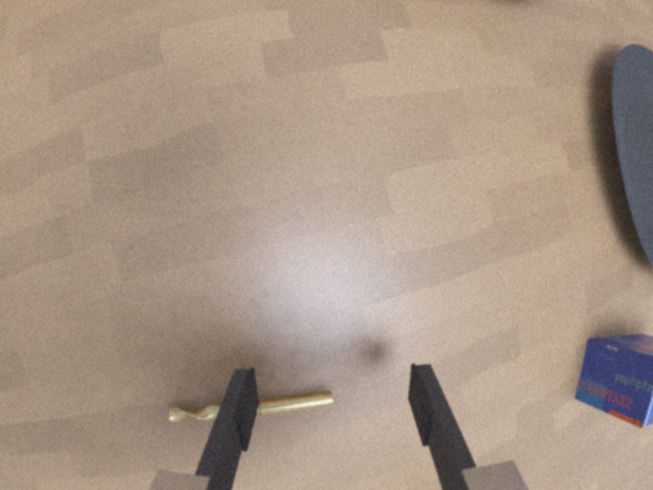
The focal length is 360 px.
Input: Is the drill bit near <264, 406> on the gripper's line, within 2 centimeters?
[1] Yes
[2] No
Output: 2
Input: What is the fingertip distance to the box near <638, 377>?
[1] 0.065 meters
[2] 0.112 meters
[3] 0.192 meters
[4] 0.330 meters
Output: 3
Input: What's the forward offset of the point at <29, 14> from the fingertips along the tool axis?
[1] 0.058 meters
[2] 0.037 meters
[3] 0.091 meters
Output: 2
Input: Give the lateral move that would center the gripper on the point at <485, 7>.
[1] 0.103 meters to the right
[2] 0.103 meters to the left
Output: 1
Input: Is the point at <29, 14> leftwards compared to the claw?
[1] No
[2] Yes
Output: 2
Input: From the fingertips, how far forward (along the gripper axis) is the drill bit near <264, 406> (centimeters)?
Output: 0.6 centimeters
